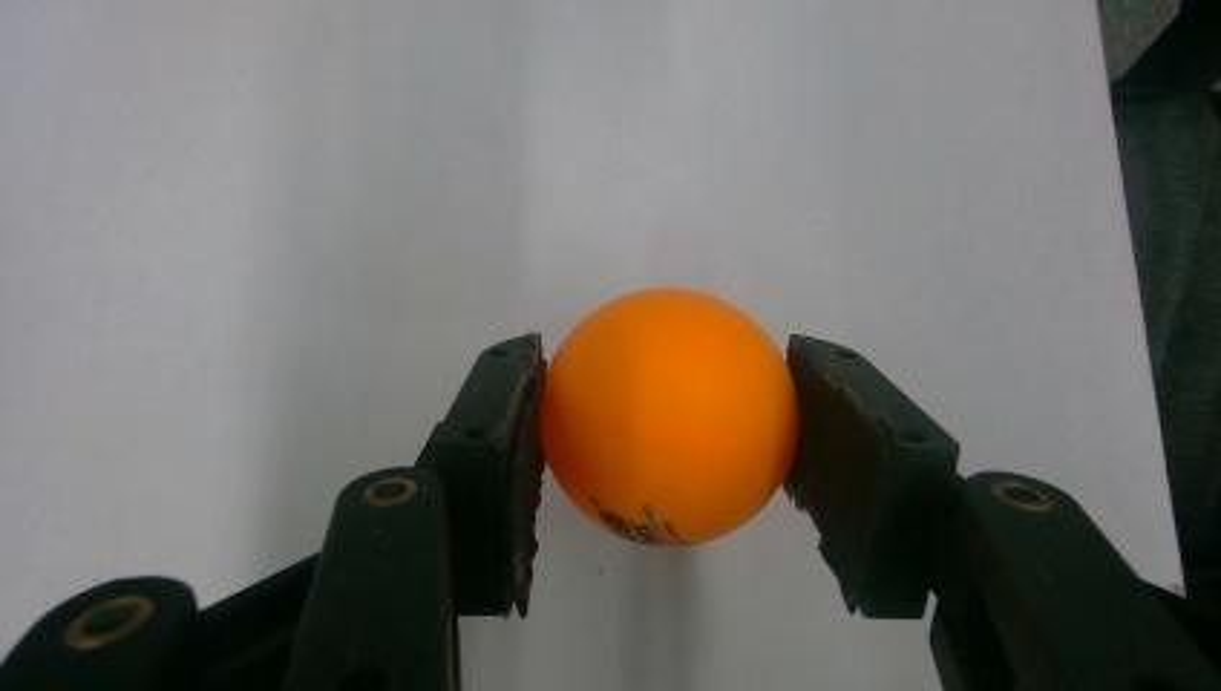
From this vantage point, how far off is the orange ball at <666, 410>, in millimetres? 76
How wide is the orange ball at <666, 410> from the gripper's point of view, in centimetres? 3.4
